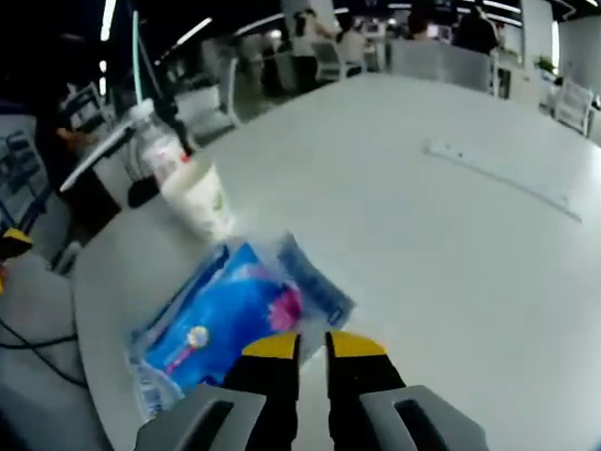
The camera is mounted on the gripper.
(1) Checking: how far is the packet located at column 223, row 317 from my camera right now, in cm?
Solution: 16.7
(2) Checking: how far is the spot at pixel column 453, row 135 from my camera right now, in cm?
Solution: 33.9
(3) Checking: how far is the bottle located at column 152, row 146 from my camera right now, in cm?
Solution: 23.1
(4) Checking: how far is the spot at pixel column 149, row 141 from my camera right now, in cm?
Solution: 22.8
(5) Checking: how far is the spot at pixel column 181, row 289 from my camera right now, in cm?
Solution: 20.4
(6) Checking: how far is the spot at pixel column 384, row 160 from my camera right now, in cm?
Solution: 31.2
